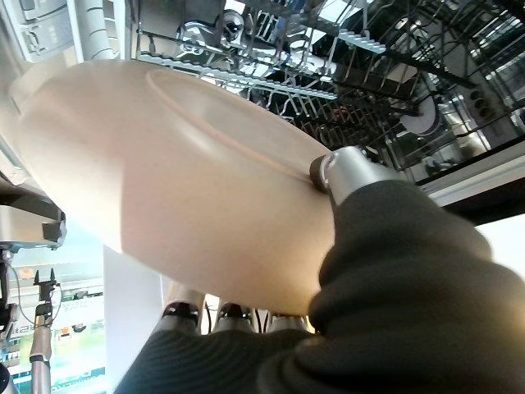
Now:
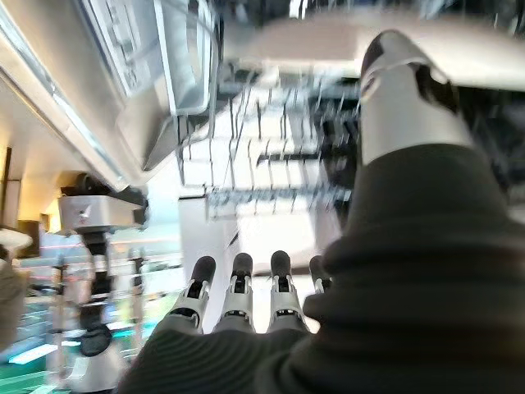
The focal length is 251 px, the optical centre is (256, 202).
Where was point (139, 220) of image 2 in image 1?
[51, 236]
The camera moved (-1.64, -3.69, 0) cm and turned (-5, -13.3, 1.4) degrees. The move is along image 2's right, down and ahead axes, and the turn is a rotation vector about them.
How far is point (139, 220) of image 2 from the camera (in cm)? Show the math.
Same point in image 1: (51, 236)
Lens distortion: small
With the camera's turn undone = (51, 236) rotated by (5, 13.3, -1.4) degrees = (136, 214)
Disparity in y = 214 - 220 = -6 px, too small to triangulate
Estimated depth: about 151.8 cm
